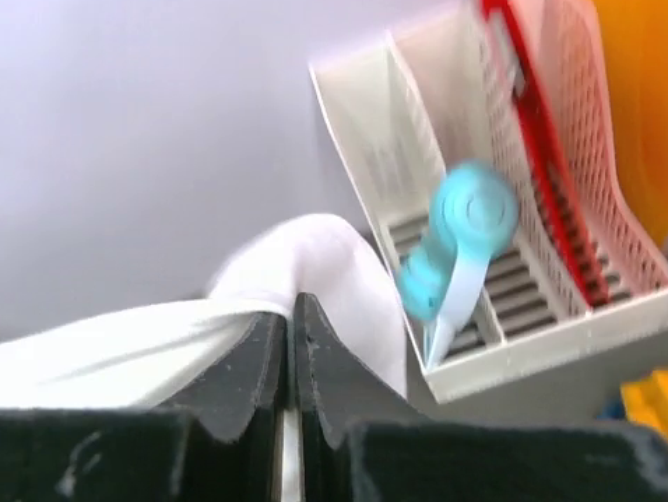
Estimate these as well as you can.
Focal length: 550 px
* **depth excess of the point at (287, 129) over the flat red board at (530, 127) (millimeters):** 199
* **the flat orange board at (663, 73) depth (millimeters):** 440
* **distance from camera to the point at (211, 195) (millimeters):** 638
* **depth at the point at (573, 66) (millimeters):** 519
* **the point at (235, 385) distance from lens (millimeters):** 85
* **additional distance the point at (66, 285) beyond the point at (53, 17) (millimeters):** 266
